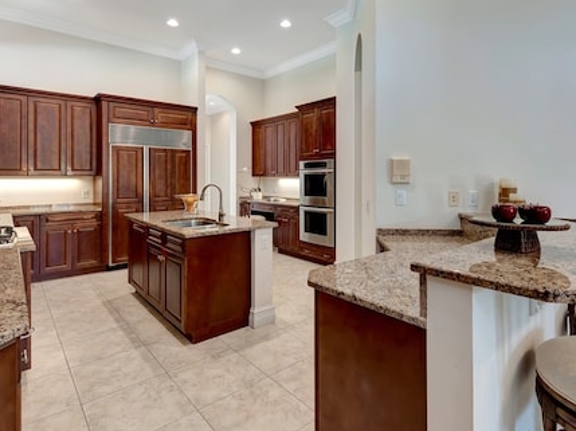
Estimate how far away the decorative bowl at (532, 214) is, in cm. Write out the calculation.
Edges: (518, 213), (551, 213)
Physical size ≈ 11.8 cm
Apparent size = 551 - 518 = 33 px
Focal length ≈ 350 px
Depth = focal length × physical size / apparent size = 350 × 11.8 / 33 = 125.2 cm
